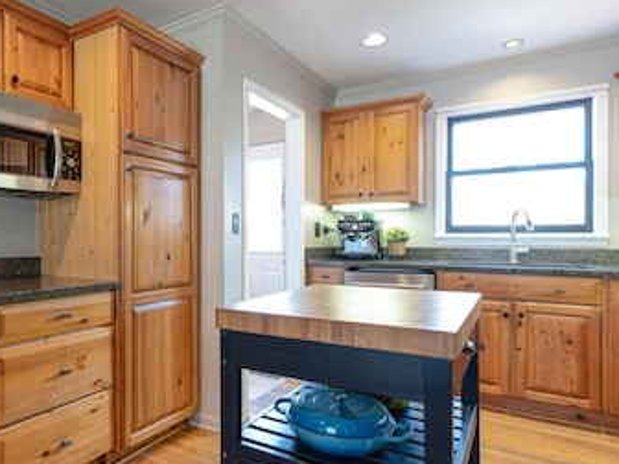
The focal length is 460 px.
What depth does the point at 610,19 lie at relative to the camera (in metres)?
3.43

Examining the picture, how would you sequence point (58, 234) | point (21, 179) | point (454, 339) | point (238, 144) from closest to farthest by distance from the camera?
point (454, 339) → point (21, 179) → point (58, 234) → point (238, 144)

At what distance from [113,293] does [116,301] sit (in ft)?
0.14

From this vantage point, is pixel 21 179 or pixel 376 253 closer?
pixel 21 179

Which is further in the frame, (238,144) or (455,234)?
(455,234)

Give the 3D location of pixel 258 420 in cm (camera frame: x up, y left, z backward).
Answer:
(-63, 18, -148)

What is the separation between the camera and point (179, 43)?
8.53 ft

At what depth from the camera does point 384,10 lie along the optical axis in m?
3.02

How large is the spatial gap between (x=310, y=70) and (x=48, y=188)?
2.52 metres

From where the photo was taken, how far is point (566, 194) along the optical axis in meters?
3.98

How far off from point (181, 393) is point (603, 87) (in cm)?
359

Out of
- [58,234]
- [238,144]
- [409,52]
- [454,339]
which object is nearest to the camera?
[454,339]

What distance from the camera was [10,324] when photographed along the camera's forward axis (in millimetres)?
1585

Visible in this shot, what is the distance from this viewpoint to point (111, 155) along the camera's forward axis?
2.19 metres

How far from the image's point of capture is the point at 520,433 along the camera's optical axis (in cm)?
303

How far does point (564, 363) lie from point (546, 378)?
141 mm

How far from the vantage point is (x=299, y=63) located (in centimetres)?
377

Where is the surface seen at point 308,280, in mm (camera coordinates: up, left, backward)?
(-416, 53, -3896)

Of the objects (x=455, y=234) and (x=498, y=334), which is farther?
(x=455, y=234)

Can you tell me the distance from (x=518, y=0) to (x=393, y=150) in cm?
133

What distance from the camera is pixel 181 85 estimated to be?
262 centimetres

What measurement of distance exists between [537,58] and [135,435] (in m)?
3.87

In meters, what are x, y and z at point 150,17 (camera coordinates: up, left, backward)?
(1.32, 1.00, -2.73)
